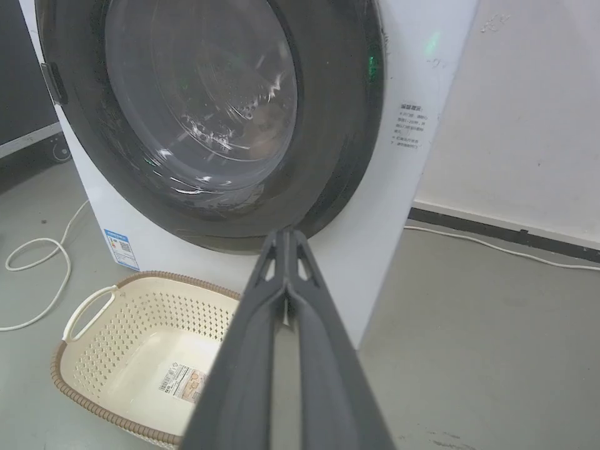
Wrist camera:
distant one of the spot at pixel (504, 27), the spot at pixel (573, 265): The spot at pixel (573, 265)
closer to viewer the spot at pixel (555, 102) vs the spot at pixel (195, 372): The spot at pixel (195, 372)
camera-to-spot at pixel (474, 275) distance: 84.2 centimetres
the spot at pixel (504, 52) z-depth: 71.5 centimetres
